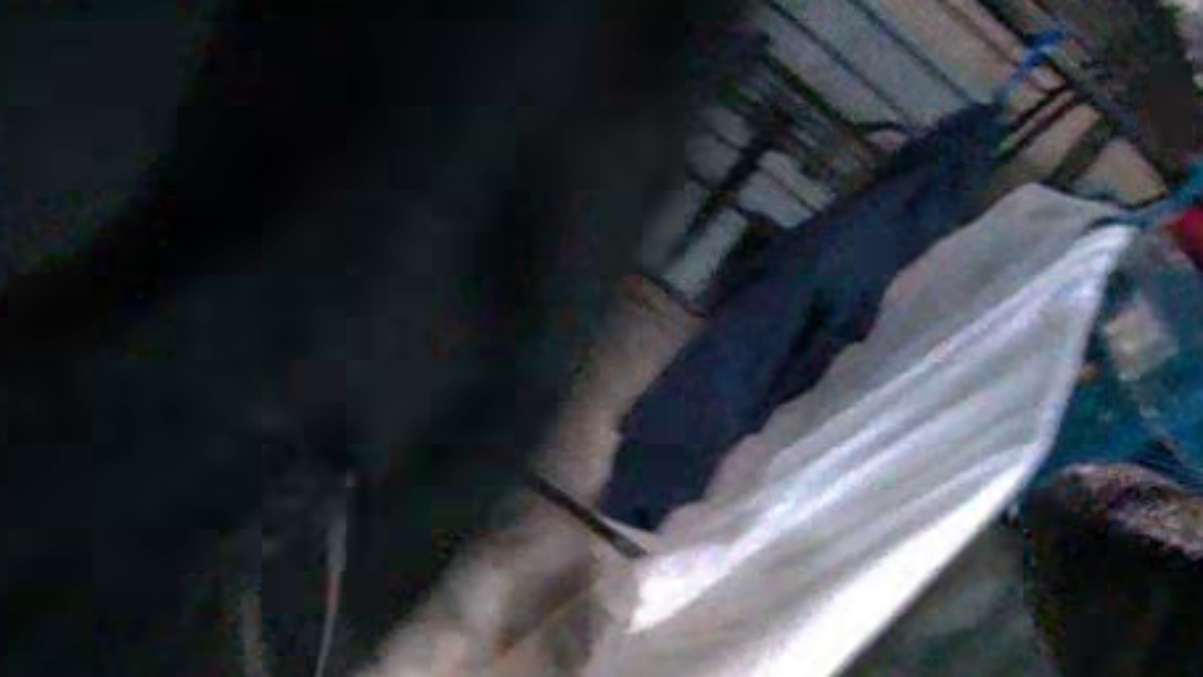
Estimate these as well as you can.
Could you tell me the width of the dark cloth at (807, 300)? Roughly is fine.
9 cm
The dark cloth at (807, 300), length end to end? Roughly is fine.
40 cm
